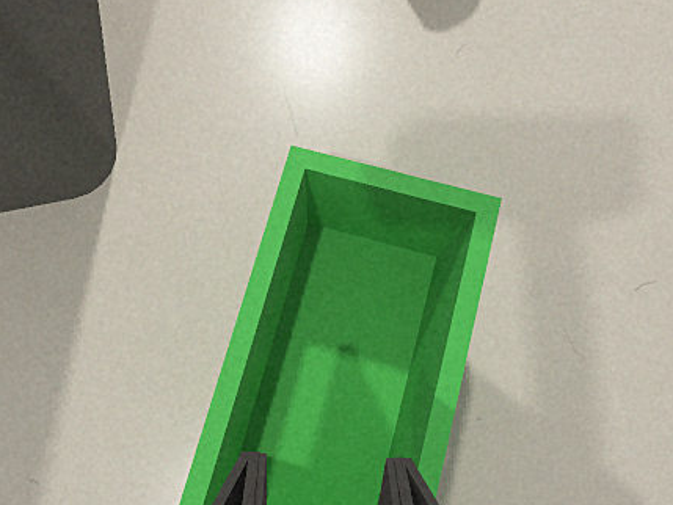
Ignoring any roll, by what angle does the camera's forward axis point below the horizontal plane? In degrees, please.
76°

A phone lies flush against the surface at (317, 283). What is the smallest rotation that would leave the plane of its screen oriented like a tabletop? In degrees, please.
0°

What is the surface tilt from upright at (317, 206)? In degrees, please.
0°

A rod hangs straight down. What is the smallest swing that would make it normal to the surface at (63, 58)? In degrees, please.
90°

